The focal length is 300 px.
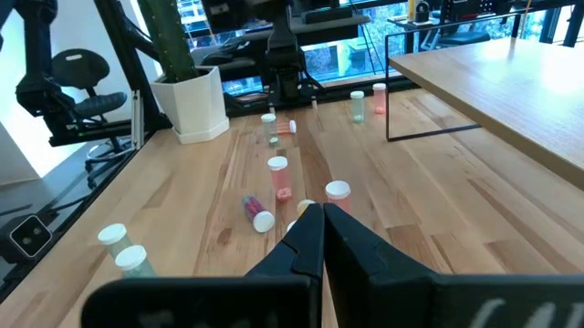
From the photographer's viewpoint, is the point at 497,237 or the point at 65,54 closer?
the point at 497,237

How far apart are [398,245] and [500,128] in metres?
0.16

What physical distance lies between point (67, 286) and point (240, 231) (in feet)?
0.68

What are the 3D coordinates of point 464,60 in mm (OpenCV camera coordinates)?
(216, -137, 385)

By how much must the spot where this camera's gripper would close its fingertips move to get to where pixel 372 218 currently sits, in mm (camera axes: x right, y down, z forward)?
(82, 48, 259)

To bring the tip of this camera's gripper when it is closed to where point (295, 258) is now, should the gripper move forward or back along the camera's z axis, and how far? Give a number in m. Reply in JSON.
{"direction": "back", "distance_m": 0.044}

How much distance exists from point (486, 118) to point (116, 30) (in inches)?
28.67

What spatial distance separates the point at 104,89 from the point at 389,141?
122.60 inches

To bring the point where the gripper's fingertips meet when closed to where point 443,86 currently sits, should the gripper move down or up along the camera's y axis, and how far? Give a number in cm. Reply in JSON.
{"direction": "up", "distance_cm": 10.3}

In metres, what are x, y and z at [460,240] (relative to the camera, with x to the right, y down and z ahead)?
(0.175, 0.082, 0.319)

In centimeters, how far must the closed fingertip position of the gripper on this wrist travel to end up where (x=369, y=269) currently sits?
4.9

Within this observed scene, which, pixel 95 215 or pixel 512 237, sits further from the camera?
pixel 95 215

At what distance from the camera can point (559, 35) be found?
311.6cm

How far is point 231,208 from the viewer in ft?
1.40

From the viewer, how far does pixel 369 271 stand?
0.197 ft

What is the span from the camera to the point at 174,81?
0.61 metres

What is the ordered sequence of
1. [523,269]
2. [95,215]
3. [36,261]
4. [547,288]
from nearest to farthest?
[547,288], [523,269], [36,261], [95,215]

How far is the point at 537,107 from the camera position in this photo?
238 mm

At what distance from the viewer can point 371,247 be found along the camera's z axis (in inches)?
2.78

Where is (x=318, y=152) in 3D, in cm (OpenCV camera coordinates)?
(3.7, -2.2, 53.4)

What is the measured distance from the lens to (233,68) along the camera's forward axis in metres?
1.07

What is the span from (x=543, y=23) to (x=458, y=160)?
12.885 ft

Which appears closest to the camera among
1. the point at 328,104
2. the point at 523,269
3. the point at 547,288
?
the point at 547,288

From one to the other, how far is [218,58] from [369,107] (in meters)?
0.64

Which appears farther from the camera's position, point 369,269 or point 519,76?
point 519,76

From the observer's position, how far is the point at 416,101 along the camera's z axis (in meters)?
0.68

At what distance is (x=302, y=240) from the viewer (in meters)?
0.07
